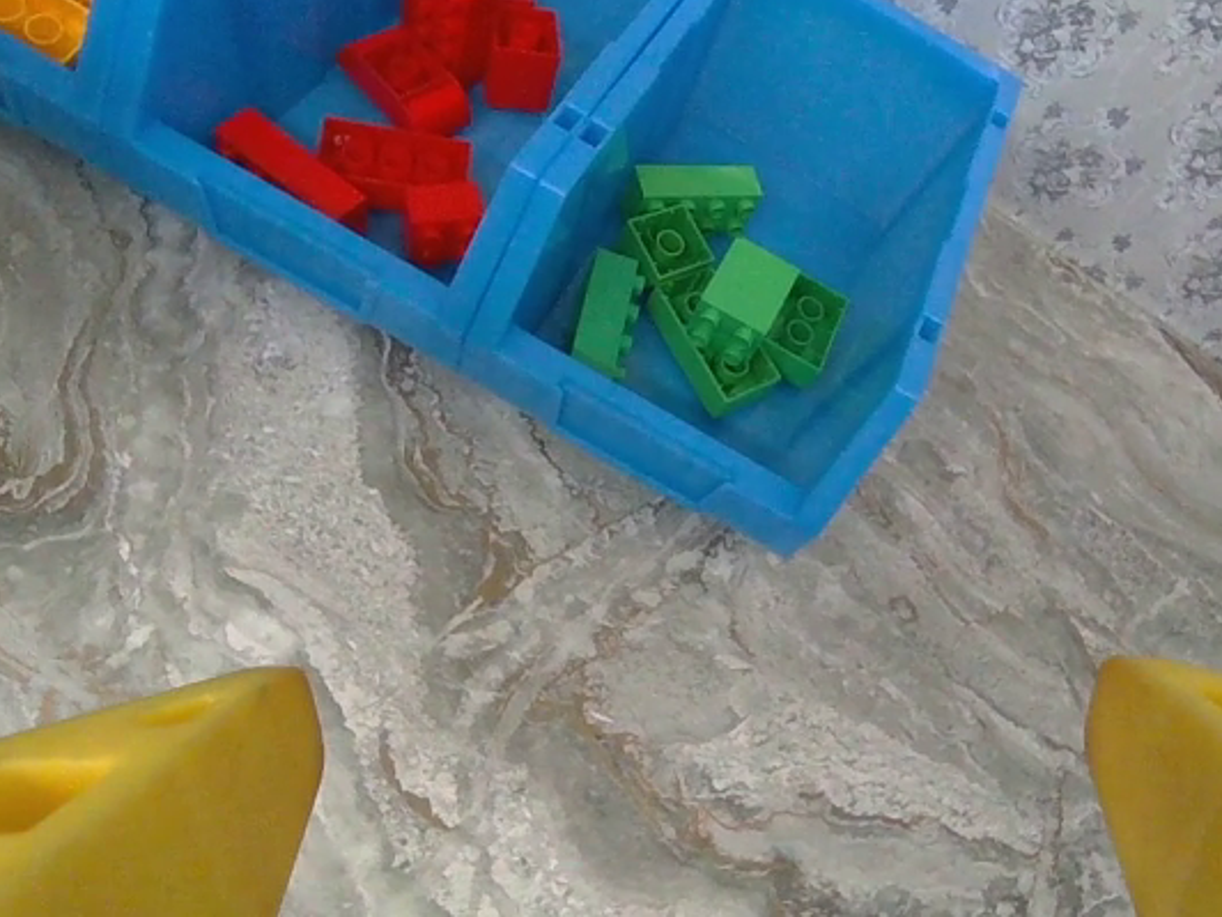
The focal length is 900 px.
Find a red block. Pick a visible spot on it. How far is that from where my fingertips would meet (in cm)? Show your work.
Where the fingertips would meet: at (706, 706), depth ≈ 9.3 cm
Red block: at (251, 141), depth ≈ 36.5 cm
Ahead = object depth − fingertip depth = 36.5 − 9.3 = 27.2 cm
Right of the fingertips ≈ -18.3 cm
Down from the fingertips ≈ -12.8 cm
Distance = √(ahead² + right² + down²) = √(27.2² + (-18.3)² + (-12.8)²) = 35.2 cm
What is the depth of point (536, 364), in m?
0.336
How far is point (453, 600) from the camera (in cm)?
33.9
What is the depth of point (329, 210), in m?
0.362
